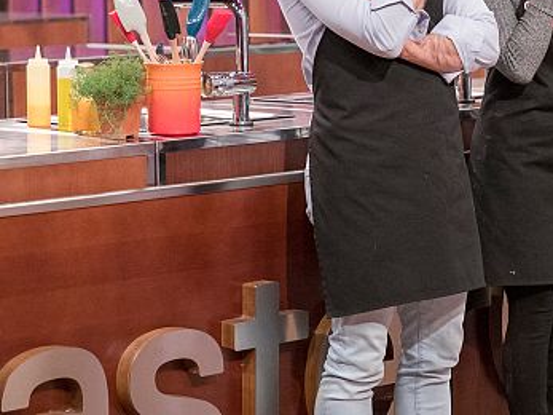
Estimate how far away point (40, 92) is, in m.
7.036
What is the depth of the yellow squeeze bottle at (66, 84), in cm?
687.8
